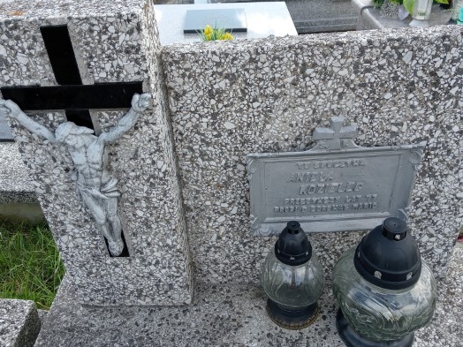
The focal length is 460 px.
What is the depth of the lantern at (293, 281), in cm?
102.1
